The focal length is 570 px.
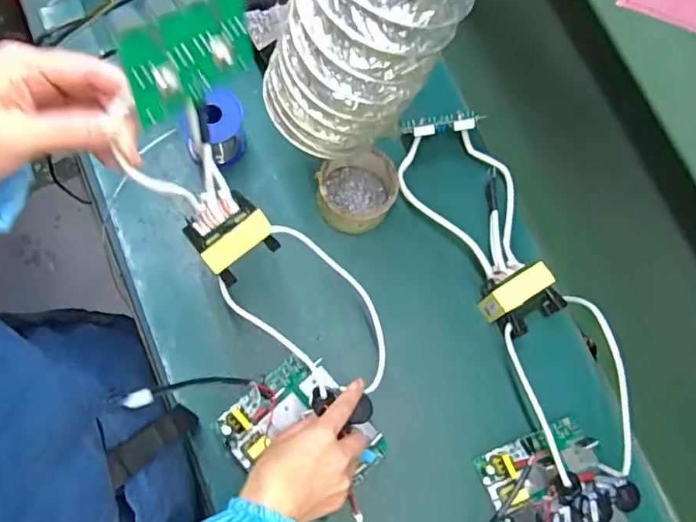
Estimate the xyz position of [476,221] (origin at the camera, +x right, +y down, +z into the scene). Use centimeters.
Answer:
(14.4, -4.4, 64.8)

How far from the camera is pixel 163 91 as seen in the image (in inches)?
11.45

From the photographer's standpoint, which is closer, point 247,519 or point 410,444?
point 247,519

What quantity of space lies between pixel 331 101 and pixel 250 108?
0.266m

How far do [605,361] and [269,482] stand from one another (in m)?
0.401

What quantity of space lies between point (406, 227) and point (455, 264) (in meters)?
0.067

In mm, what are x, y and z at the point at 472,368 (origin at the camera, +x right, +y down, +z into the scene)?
(132, 116, 610)

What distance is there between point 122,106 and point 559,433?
0.520 m

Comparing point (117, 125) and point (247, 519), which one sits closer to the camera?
point (117, 125)

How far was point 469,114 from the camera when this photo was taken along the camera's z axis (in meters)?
0.637

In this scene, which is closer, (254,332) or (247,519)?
(247,519)

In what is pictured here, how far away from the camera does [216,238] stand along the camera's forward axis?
472 millimetres

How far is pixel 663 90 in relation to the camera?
68.2 centimetres

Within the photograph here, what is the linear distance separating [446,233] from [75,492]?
0.450 m

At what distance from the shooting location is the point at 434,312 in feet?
2.060

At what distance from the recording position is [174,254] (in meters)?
0.600

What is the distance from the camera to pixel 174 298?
1.934 ft

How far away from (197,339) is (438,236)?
283 mm

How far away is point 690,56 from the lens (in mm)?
674

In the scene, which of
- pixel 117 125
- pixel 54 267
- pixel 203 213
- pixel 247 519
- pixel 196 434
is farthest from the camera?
pixel 54 267

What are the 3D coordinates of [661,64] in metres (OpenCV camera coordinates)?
(0.355, -0.222, 0.669)

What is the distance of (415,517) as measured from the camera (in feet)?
1.864

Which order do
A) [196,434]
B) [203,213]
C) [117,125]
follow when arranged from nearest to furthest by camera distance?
1. [117,125]
2. [203,213]
3. [196,434]
